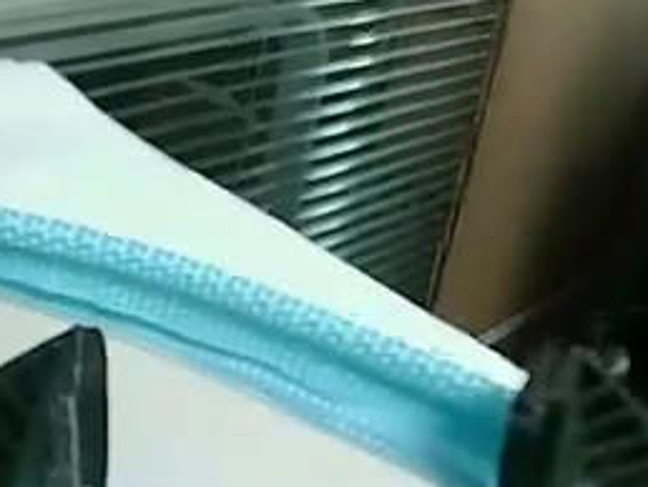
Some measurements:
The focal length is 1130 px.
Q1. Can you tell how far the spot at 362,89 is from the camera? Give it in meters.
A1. 1.162

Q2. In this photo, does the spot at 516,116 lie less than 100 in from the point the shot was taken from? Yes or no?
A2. yes

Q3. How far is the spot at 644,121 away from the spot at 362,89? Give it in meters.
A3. 0.529

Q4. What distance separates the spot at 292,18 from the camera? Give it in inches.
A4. 41.6

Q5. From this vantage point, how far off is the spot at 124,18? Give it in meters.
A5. 0.910

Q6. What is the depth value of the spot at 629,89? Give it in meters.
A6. 1.469

